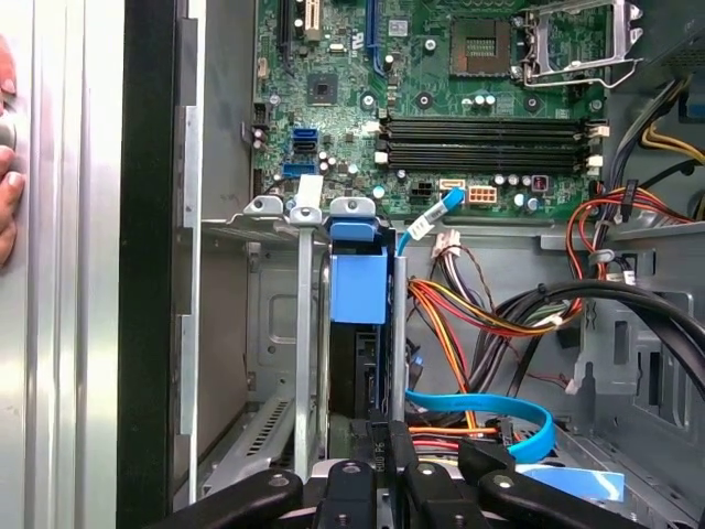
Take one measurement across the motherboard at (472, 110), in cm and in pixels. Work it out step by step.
Actual size ≈ 24.2 cm
Endpoints: (253, 110), (603, 110)
Size in the image = 603 − 253 = 350 px
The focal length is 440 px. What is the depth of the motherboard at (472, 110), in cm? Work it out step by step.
Distance = focal length × actual size / size in the image = 440 × 24.2 / 350 = 30.4 cm
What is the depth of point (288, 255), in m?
0.321
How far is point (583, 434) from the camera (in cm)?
30.3
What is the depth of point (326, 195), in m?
0.306
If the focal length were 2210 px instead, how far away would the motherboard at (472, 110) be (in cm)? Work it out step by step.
Distance = focal length × actual size / size in the image = 2210 × 24.2 / 350 = 152.8 cm
